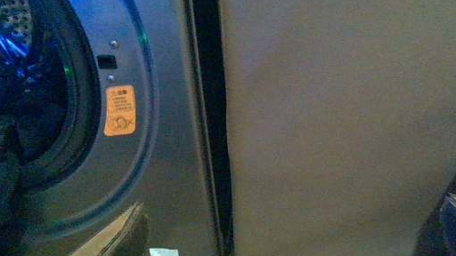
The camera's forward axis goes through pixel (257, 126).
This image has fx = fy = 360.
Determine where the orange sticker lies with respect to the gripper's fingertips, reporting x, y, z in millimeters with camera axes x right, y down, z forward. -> -163, -42, 303
